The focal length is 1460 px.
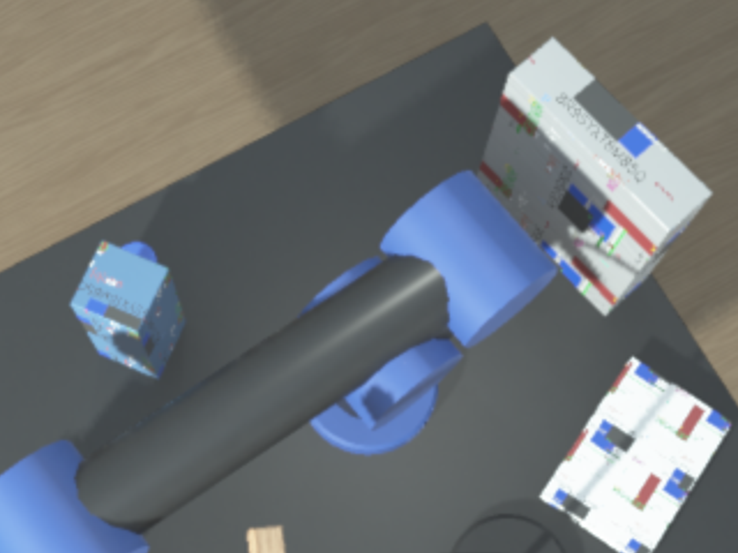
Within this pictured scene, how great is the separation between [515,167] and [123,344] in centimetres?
42.9

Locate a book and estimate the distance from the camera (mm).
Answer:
(635, 461), 1504 mm

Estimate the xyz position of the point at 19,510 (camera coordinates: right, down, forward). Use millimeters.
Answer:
(-295, 197, 1224)

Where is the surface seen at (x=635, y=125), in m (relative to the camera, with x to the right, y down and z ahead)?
(0.238, -0.135, 1.316)

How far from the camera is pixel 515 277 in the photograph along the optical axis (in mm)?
1263

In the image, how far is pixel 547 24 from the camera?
2.571 m

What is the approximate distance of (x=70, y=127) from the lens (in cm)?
248.2

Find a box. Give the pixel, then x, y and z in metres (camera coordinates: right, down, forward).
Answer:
(130, 309), at (-0.220, 0.031, 1.341)

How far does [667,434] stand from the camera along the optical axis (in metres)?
1.513

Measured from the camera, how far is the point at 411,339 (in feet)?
4.214

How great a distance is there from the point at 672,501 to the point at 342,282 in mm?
437

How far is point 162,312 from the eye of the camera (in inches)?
55.45

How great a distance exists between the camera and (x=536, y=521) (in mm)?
1490

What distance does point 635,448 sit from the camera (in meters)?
1.508
